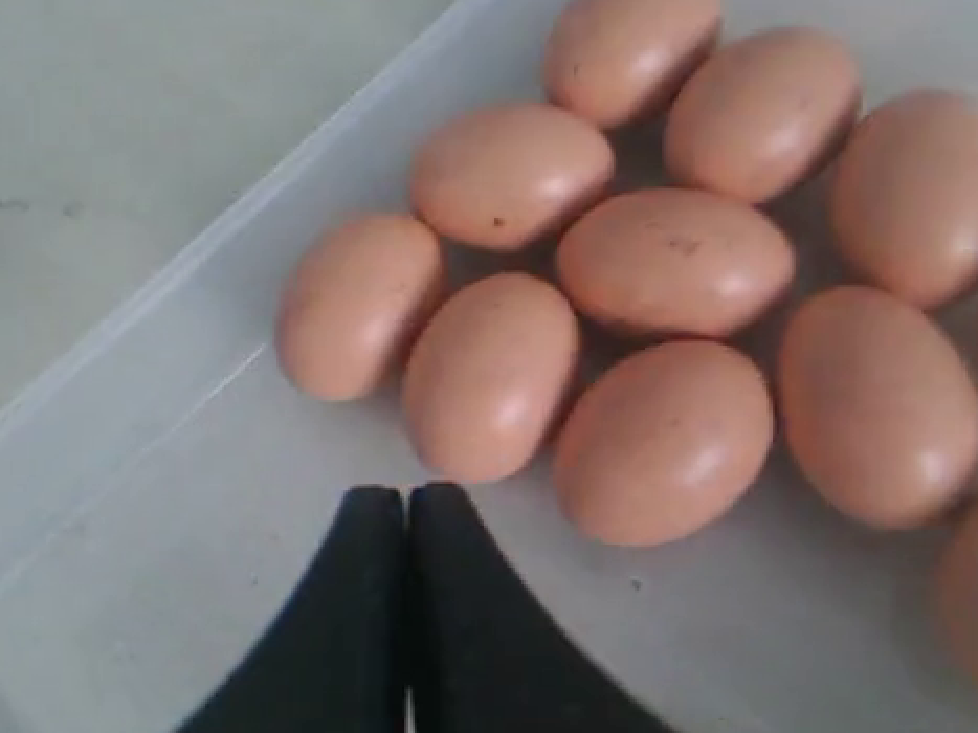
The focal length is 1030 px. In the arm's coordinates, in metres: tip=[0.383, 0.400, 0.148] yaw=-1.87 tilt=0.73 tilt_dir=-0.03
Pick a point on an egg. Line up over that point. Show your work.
Egg: pixel (880, 401)
Where the gripper would land: (526, 613)
Offset right in the picture ≈ 0.082 m
Offset up in the picture ≈ 0.044 m
Picture right, in the arm's axes = (cos(yaw), sin(yaw)) = (cos(-1.87), sin(-1.87)) = (-0.295, -0.956)
Picture up, in the arm's axes = (-sin(yaw), cos(yaw)) = (0.956, -0.295)
Move = offset right × picture right + offset up × picture up = 0.082 × (-0.295, -0.956) + 0.044 × (0.956, -0.295) = (0.018, -0.091) m
Target = tip + move = (0.383, 0.400) + (0.018, -0.091) = (0.401, 0.309) m
Distance to move = √(0.018² + (-0.091)²) = 0.093 m
Lined up already (within 0.02 m)? 0.093 ≥ 0.02, so no
